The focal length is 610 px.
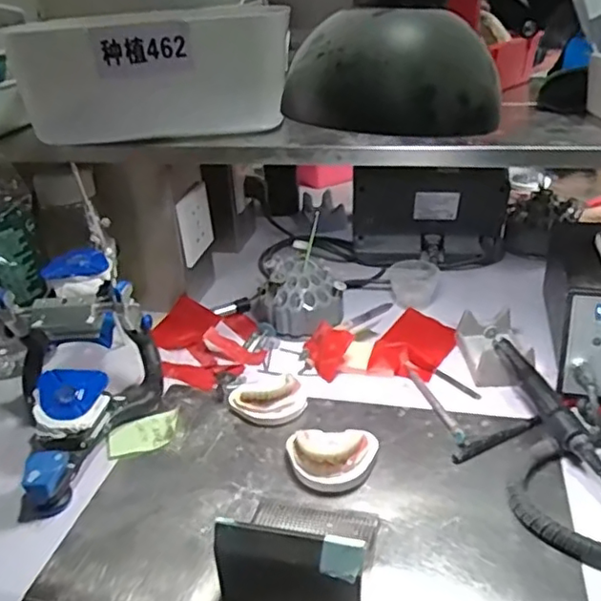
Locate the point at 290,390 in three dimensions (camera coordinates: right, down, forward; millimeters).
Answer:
(-10, 89, 598)

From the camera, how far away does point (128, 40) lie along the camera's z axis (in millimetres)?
588

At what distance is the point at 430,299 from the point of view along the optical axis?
78.1 cm

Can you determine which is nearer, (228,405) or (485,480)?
(485,480)

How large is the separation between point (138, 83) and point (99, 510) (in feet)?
1.341

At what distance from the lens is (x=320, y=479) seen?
0.505m

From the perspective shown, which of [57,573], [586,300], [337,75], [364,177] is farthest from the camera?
[364,177]

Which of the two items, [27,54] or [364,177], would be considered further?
[364,177]

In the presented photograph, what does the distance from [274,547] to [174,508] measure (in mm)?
152

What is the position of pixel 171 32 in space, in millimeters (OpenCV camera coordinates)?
(-125, -260, 590)

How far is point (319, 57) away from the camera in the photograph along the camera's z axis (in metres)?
0.381

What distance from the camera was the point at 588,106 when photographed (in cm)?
65.5

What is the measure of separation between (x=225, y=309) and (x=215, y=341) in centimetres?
7.9

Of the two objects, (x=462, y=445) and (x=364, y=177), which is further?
(x=364, y=177)

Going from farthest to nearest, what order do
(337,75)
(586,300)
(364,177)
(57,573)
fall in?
(364,177), (586,300), (57,573), (337,75)

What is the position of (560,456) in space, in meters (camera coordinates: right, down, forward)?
(0.229, 0.137, 0.535)

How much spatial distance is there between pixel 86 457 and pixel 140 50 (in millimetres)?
392

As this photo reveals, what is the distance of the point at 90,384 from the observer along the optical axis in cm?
55.9

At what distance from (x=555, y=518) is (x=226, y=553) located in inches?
10.33

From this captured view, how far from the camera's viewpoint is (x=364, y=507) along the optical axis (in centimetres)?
49.6

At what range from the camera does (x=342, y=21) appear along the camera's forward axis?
0.383m

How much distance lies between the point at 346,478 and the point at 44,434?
0.270 metres

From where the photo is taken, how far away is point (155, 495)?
52.5 centimetres
